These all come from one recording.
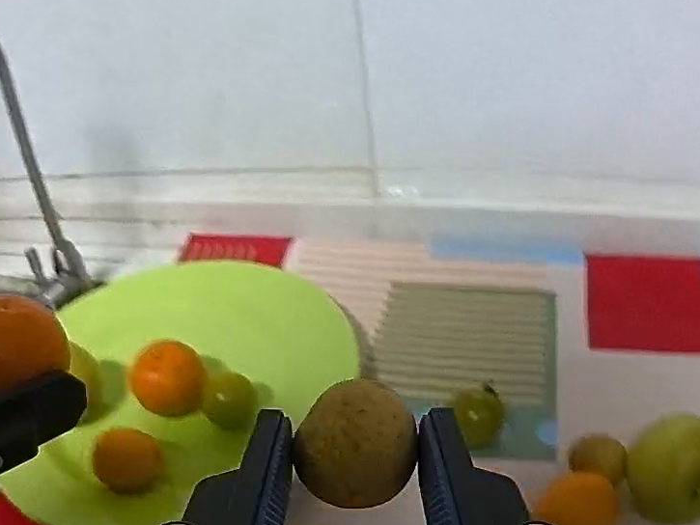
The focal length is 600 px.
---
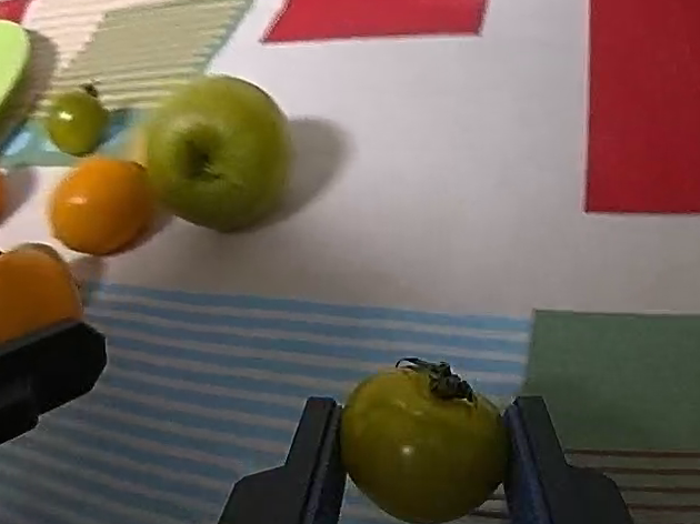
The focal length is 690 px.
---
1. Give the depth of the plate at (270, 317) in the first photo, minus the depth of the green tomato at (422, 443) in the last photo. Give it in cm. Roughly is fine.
25
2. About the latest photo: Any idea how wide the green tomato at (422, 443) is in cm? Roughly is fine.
3
